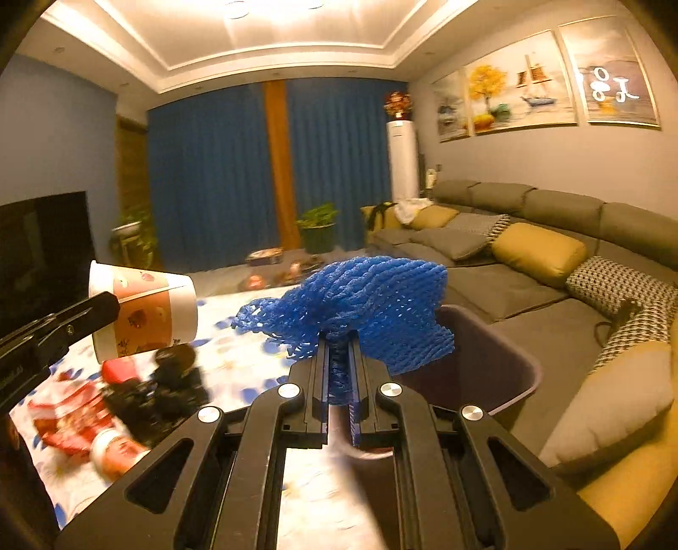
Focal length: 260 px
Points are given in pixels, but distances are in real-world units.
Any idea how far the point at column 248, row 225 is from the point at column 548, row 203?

3.21 meters.

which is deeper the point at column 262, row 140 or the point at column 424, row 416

The point at column 262, row 140.

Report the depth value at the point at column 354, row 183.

3.30 meters.

